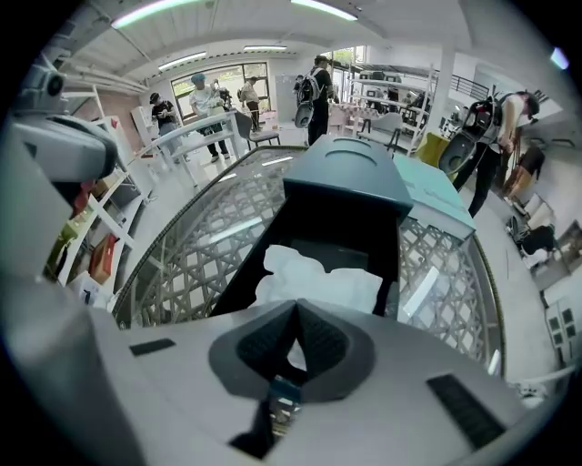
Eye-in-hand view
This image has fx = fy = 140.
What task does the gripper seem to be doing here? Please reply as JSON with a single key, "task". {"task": "handling the white, soft-looking material in the dark container"}
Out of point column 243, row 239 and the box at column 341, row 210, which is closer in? The box at column 341, row 210 is closer.
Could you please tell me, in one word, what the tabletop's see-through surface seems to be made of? Glass
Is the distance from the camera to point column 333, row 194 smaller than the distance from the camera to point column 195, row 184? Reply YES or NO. YES
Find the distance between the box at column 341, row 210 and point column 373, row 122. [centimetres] Straight line: 220.1 cm.
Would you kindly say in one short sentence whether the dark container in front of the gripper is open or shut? The dark container is open.
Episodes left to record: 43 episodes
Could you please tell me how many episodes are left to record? There are 43 episodes left to record.
